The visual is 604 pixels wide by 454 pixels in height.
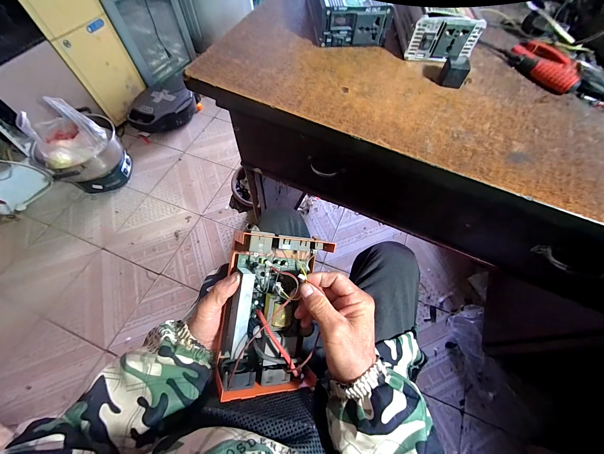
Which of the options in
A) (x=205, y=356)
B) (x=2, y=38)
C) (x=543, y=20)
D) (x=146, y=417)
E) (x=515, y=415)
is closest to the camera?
(x=146, y=417)

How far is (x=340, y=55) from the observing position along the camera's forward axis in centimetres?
37.5

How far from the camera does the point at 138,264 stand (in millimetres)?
1065

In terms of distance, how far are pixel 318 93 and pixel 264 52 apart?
0.12 m

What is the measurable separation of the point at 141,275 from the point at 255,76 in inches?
39.48

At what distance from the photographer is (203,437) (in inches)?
9.17

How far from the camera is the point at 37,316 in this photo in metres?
0.99

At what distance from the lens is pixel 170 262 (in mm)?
1068

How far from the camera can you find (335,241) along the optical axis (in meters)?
1.14

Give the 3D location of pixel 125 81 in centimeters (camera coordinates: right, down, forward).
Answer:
(-96.1, -79.0, 138.7)

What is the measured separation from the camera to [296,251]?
0.38 meters

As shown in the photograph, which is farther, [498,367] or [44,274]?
[44,274]

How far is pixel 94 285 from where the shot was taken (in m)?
1.03

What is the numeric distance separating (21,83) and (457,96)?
1.58 m

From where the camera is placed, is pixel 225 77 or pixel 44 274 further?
pixel 44 274

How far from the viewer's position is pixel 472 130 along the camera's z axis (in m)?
0.32

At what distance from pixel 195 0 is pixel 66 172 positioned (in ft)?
4.20

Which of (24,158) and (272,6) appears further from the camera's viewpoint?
(24,158)

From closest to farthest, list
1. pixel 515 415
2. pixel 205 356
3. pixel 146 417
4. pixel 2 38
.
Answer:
pixel 146 417 → pixel 205 356 → pixel 515 415 → pixel 2 38

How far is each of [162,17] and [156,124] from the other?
64.7cm

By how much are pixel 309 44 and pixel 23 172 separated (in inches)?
57.85

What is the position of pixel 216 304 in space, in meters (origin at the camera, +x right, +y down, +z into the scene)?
(-0.104, 0.094, 0.308)

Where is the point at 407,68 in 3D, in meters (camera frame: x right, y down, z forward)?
(0.153, -0.229, 0.368)
